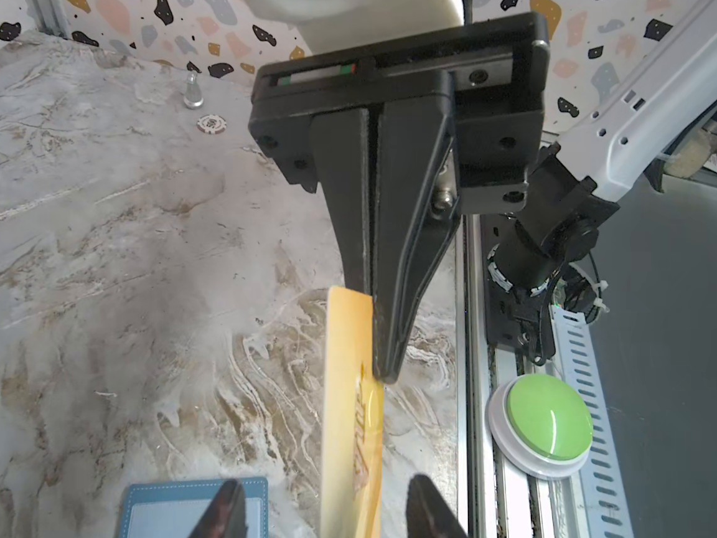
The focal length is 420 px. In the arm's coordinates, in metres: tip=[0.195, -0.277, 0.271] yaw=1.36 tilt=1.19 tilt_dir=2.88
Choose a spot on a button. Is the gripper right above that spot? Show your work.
Button: pixel (543, 422)
Going straight down, the gripper lands at: (324, 501)
Error right in the picture ≈ 0.220 m
Error up in the picture ≈ 0.116 m
Picture right, in the arm's axes = (cos(yaw), sin(yaw)) = (cos(1.36), sin(1.36)) = (0.209, 0.978)
Picture up, in the arm's axes = (-sin(yaw), cos(yaw)) = (-0.978, 0.209)
Move = error right × picture right + error up × picture up = 0.220 × (0.209, 0.978) + 0.116 × (-0.978, 0.209) = (-0.067, 0.239) m
Goal = tip + move = (0.195, -0.277) + (-0.067, 0.239) = (0.128, -0.038) m
Length of the move = √((-0.067)² + 0.239²) = 0.248 m
Lined up (within 0.02 m)? 0.248 ≥ 0.02, so no
